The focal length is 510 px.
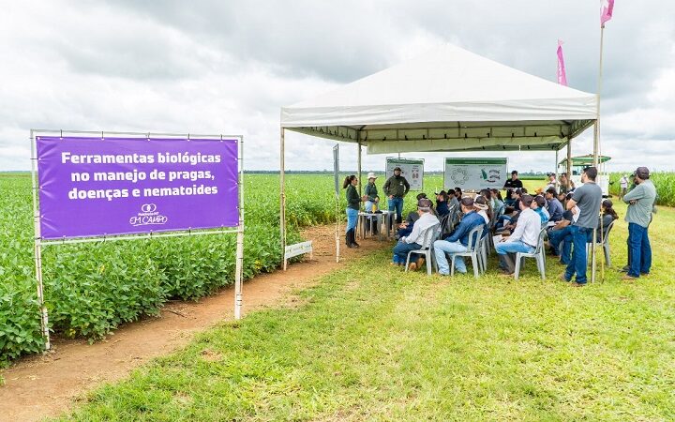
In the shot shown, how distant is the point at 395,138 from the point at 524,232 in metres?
6.82

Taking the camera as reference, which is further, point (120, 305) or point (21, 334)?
point (120, 305)

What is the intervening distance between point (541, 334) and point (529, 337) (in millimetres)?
196

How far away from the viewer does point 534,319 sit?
591 cm

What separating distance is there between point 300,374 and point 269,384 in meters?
0.30

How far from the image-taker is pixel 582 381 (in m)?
4.27

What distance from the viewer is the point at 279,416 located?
3705 millimetres

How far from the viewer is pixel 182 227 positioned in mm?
5664

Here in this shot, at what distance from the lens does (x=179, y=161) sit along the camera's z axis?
559cm

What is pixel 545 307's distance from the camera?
6434 mm

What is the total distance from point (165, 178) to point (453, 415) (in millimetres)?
3769

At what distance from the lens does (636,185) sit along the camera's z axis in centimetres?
826

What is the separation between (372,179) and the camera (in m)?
12.7

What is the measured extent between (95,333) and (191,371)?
1535mm

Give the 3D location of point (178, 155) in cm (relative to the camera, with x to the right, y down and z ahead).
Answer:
(-175, -61, 557)

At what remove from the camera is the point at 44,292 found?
5.23 m

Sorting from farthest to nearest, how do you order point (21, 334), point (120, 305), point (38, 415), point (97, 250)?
point (97, 250) → point (120, 305) → point (21, 334) → point (38, 415)

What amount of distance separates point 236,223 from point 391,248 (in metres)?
6.08

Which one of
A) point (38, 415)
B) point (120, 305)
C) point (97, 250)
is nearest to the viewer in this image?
point (38, 415)

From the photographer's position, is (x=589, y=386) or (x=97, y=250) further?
(x=97, y=250)

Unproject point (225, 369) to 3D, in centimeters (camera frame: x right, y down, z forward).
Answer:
(-99, 140, 446)

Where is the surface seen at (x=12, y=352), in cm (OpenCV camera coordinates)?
(-297, 129, 462)
